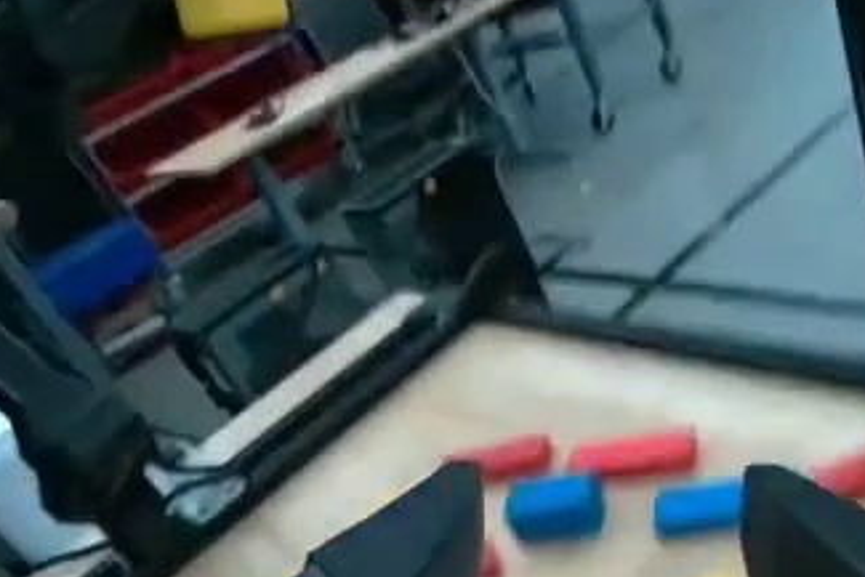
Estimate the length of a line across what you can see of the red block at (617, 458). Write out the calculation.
True size ≈ 9.4 cm
Edges: (567, 465), (697, 449)
Size in the image = √((697 - 567)² + (465 - 449)²) = 131 px
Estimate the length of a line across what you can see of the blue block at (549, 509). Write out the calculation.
True size ≈ 6.5 cm
Edges: (507, 509), (602, 509)
Size in the image = 602 - 507 = 95 px
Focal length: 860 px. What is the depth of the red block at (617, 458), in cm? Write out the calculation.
Distance = focal length · true size / size in the image = 860 · 9.4 / 131 = 61.7 cm
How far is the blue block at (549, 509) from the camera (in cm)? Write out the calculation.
Distance = focal length · true size / size in the image = 860 · 6.5 / 95 = 58.8 cm
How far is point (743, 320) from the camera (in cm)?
232.4
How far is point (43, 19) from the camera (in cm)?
33.8
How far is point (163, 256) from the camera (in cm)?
438.9
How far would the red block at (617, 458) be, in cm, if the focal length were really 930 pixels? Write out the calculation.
Distance = focal length · true size / size in the image = 930 · 9.4 / 131 = 66.7 cm
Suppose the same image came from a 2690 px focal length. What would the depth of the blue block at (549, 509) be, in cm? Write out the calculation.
Distance = focal length · true size / size in the image = 2690 · 6.5 / 95 = 184.1 cm
